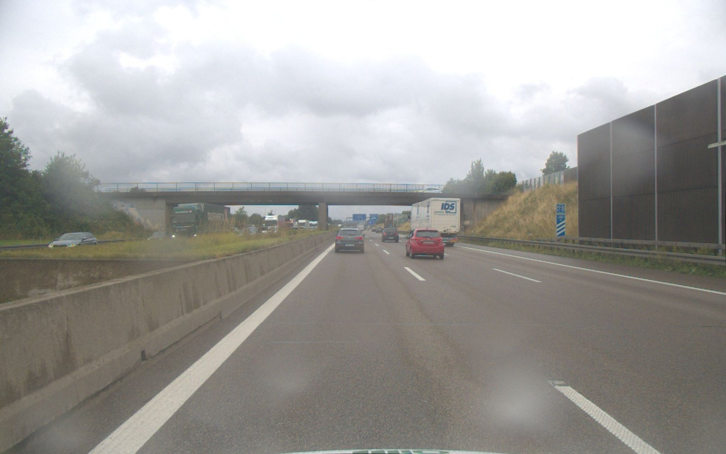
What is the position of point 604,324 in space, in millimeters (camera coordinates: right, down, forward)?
(3951, 1611, 10229)

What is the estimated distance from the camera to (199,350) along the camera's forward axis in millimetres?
7691

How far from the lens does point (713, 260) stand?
22.2 m

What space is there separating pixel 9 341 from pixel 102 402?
1395mm

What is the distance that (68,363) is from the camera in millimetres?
4822

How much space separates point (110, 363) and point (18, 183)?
7870 centimetres

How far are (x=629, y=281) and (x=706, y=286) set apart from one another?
2164 millimetres

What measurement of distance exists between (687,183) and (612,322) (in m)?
18.4

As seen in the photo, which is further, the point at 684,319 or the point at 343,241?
the point at 343,241

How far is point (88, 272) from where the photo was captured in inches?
404

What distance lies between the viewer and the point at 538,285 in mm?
17084

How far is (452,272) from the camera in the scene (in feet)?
71.1

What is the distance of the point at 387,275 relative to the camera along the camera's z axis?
20.5 metres

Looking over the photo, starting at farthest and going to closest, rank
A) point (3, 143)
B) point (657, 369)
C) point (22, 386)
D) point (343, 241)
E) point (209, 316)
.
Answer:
point (3, 143) > point (343, 241) > point (209, 316) > point (657, 369) > point (22, 386)

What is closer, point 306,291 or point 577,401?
point 577,401

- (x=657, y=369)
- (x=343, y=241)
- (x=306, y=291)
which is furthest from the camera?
(x=343, y=241)

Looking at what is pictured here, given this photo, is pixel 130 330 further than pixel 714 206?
No

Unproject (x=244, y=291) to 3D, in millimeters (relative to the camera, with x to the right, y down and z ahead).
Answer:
(-2484, 1287, 12163)

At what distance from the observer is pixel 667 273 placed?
2307 cm

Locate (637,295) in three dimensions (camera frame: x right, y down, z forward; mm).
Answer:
(6516, 1671, 14815)

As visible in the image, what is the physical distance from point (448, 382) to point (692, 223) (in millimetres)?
23350

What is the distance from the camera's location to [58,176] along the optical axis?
7139cm

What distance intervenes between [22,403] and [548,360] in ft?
18.1
